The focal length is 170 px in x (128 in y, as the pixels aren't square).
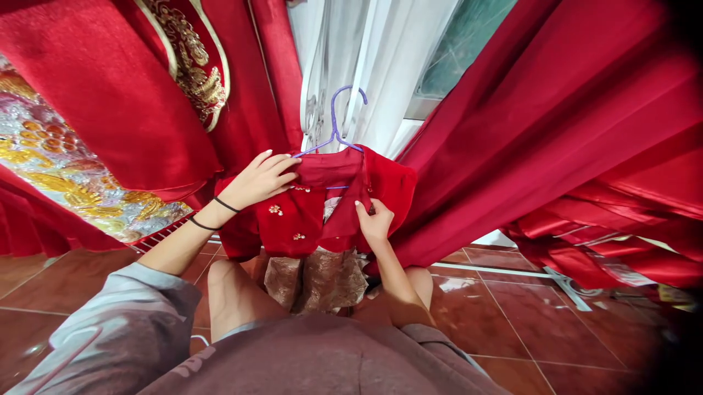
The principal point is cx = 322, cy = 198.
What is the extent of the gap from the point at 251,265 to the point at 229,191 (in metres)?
0.98

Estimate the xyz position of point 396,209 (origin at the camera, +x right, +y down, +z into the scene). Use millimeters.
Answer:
(189, 38, 441)

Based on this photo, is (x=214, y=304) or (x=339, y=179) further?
(x=214, y=304)

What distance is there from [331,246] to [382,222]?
27.2cm

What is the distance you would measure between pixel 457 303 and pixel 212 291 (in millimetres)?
1305

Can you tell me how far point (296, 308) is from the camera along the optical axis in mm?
814

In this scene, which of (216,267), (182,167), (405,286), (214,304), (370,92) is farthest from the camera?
(216,267)

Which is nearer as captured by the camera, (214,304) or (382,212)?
(382,212)

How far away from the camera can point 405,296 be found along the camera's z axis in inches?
11.64

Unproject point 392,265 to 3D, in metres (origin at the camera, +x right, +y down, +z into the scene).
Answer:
(0.124, 0.160, 0.308)

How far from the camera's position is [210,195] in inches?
13.51

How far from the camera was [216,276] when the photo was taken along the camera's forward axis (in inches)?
20.54

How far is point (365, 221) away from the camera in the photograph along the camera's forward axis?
12.50 inches

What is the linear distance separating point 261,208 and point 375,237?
0.24 meters

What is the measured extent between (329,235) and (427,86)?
67.2 centimetres

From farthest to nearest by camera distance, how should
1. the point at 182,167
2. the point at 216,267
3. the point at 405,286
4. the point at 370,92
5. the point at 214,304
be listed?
the point at 216,267 > the point at 214,304 > the point at 370,92 > the point at 405,286 > the point at 182,167

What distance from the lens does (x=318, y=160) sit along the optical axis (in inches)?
12.17

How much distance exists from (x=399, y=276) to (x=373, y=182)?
0.24 metres

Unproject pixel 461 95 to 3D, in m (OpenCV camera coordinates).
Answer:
(0.291, -0.288, 0.365)

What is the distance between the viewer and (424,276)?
0.56 metres

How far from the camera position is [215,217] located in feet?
0.88

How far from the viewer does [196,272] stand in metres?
1.01
